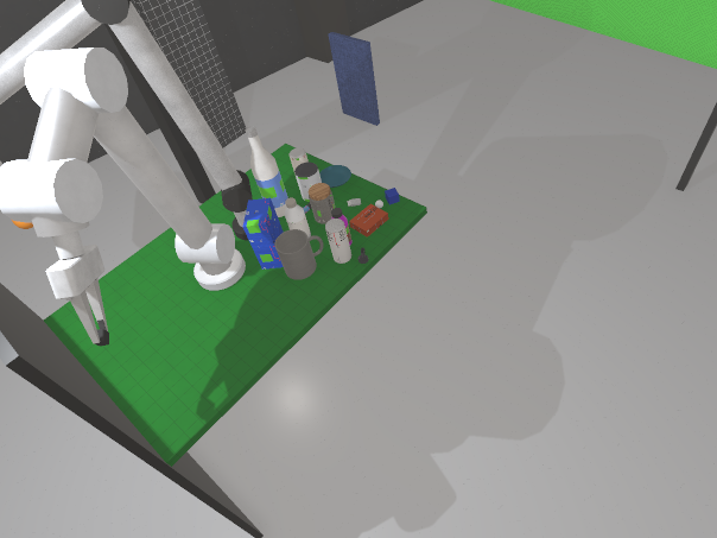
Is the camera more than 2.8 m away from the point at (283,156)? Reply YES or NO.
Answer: NO
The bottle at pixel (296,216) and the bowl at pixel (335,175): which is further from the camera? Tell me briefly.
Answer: It would be the bowl.
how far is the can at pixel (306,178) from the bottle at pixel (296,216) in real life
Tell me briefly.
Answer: Straight line: 0.17 m.
